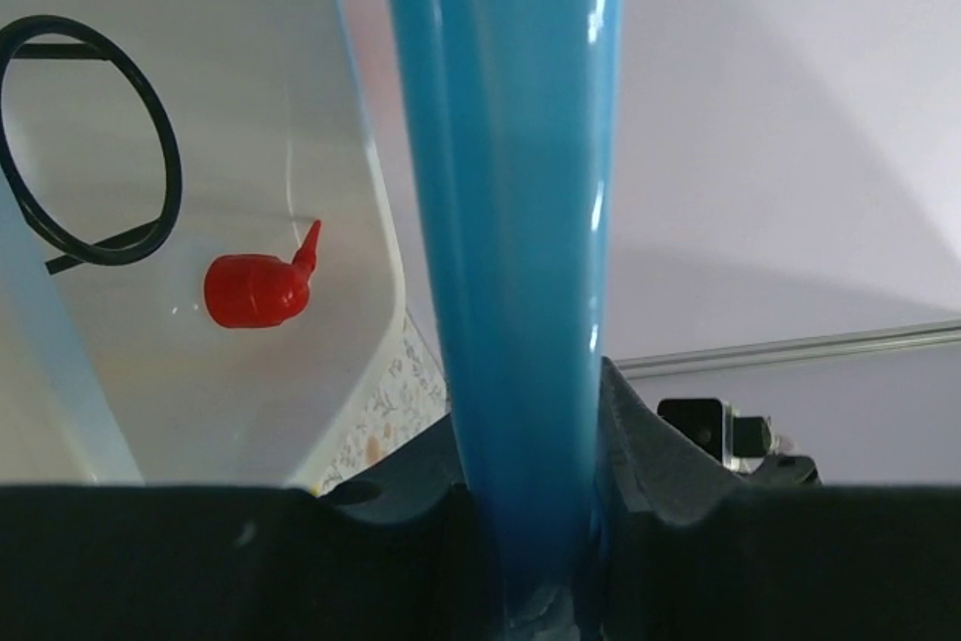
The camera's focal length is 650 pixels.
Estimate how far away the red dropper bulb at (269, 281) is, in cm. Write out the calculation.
True size ≈ 3.1 cm
Edge pixels: (260, 256), (284, 321)
Size in the image = √((284 − 260)² + (321 − 256)²) = 69 px
Distance from the camera = focal length × true size ÷ size in the image = 650 × 3.1 ÷ 69 = 29.2 cm
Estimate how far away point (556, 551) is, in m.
0.082
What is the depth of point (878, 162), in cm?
79.3
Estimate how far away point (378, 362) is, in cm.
30.9
